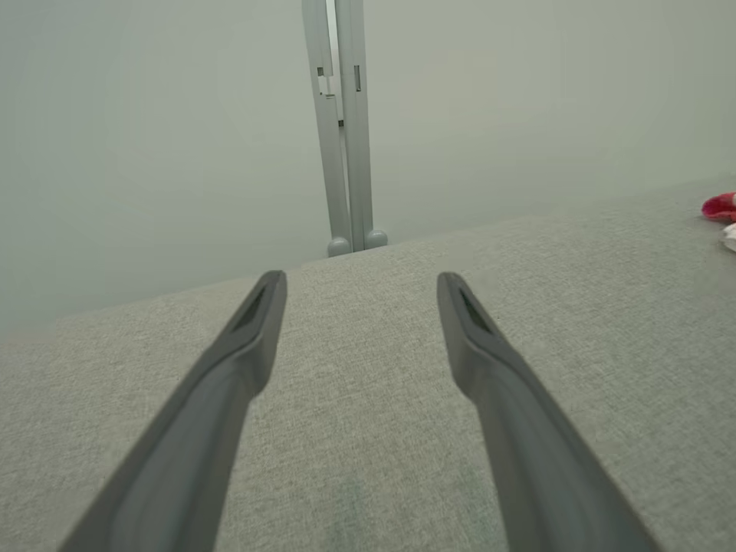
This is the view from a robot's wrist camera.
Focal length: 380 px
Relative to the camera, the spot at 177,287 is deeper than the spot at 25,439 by 0.413 m.
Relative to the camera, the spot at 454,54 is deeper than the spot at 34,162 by 0.103 m.
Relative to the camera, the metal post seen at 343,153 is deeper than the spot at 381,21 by 0.078 m.
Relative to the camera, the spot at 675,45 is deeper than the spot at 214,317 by 0.399 m.
